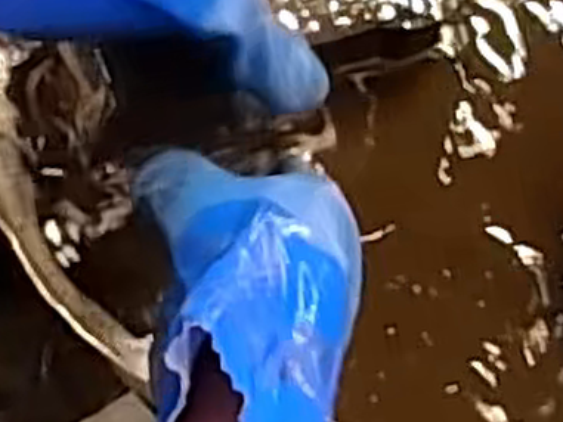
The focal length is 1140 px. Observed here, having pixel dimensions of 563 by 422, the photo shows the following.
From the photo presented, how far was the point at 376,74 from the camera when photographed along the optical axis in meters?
0.585

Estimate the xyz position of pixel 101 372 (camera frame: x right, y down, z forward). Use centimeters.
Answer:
(-13.1, 11.8, 86.8)

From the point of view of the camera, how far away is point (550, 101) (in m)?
0.583

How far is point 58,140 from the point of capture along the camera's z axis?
59.3 centimetres

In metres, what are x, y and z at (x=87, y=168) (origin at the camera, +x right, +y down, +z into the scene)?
(-0.095, -0.021, 0.580)

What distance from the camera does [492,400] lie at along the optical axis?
0.542 metres

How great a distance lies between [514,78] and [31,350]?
0.461 metres

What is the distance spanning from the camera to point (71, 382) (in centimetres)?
87.1

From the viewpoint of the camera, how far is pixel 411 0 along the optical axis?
572 millimetres

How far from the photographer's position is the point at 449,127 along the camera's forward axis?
0.578 m

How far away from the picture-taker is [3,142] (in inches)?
23.28

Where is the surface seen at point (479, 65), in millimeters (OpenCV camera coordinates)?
(103, -76, 587)

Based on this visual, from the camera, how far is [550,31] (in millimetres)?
593

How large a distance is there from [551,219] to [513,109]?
61 mm

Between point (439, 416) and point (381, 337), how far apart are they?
0.151 feet
